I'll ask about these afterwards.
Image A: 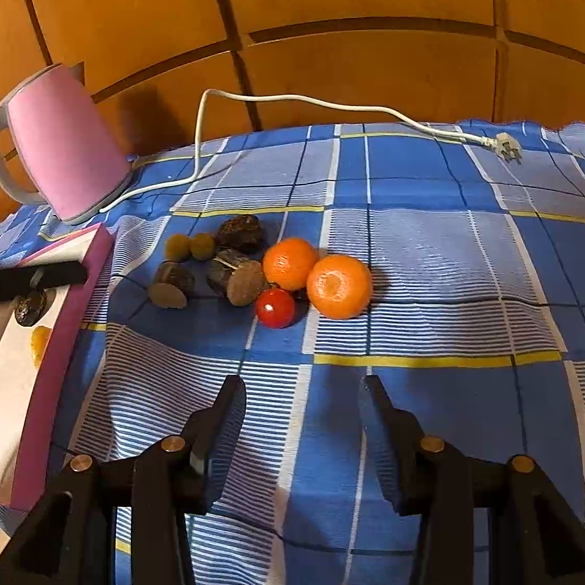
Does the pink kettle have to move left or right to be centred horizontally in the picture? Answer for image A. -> Right.
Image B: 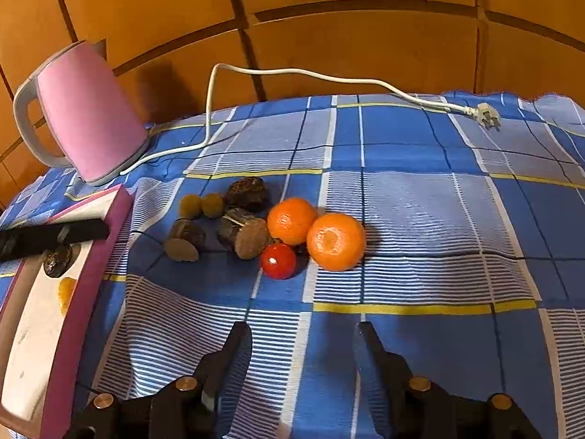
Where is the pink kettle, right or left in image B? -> Left.
